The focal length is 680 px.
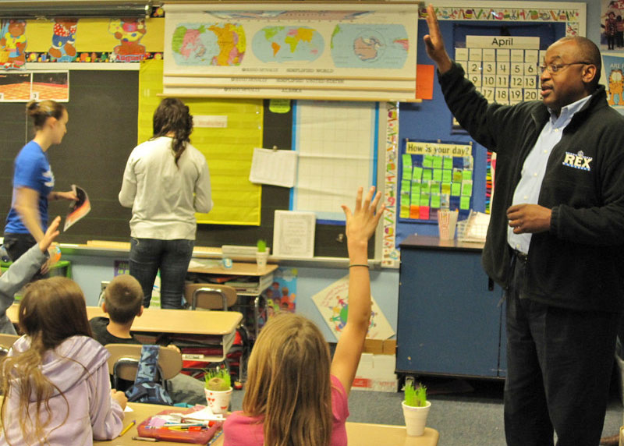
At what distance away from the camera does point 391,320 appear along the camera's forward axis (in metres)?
4.81

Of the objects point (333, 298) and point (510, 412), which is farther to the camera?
point (333, 298)

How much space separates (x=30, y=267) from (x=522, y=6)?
361 centimetres

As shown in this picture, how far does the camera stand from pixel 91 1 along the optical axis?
5.00 m

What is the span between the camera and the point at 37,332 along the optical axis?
6.04 ft

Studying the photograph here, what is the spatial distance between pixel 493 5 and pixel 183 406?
139 inches

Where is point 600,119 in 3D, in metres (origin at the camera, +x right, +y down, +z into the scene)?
(0.81, -0.29, 1.90)

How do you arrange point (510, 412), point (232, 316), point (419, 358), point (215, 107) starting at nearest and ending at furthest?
point (510, 412) → point (232, 316) → point (419, 358) → point (215, 107)

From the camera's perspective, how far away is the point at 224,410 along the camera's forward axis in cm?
214

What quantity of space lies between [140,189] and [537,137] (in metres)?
2.66

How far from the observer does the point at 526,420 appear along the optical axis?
2064mm

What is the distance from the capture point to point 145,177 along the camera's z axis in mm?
4020

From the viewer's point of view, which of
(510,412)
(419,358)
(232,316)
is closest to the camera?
(510,412)

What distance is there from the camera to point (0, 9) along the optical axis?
5.17m

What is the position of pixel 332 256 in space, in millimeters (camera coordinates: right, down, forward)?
(150, 246, 4895)

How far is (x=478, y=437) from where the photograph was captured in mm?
3592

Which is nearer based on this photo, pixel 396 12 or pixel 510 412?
pixel 510 412

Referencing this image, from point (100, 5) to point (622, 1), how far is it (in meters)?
3.70

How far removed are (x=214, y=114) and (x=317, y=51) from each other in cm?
87

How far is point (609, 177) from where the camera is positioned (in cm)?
186

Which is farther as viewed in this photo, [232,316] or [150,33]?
[150,33]

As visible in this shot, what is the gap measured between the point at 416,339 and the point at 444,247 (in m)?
0.60

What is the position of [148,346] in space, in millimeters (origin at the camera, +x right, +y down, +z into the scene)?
(-602, 455, 2492)
